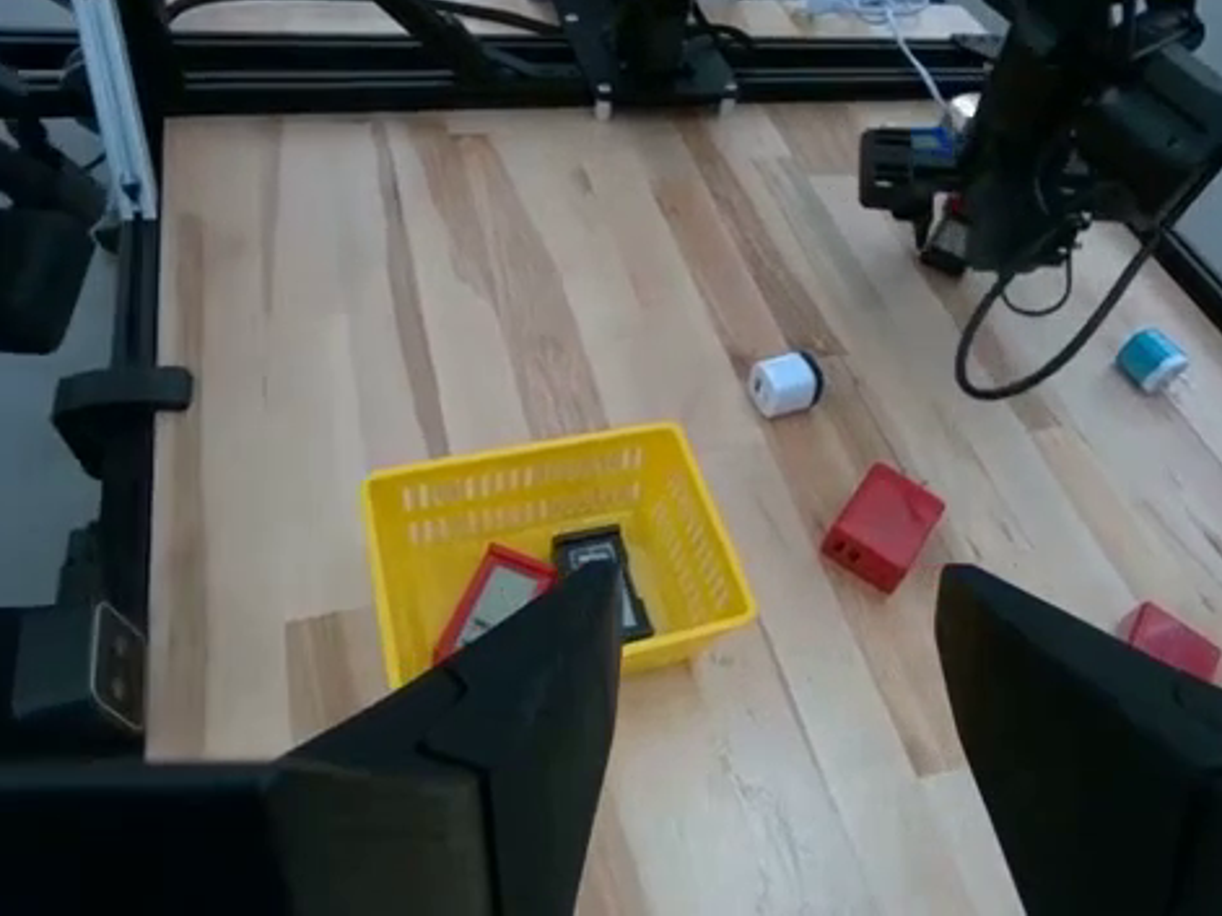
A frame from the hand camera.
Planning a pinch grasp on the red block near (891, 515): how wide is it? 4.4 cm, roughly.
